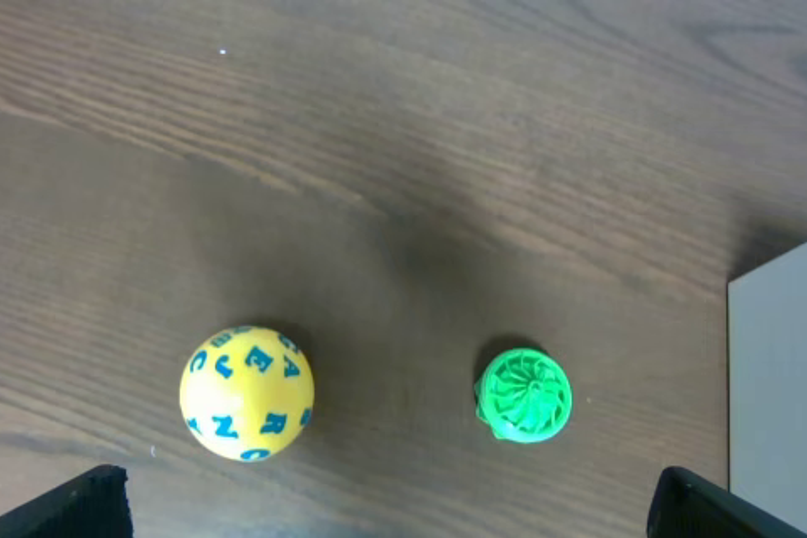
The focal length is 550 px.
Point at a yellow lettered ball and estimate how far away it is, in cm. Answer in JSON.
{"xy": [246, 384], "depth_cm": 24.8}
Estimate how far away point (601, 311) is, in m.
0.353
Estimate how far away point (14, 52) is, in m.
0.368
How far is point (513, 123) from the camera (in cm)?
39.4
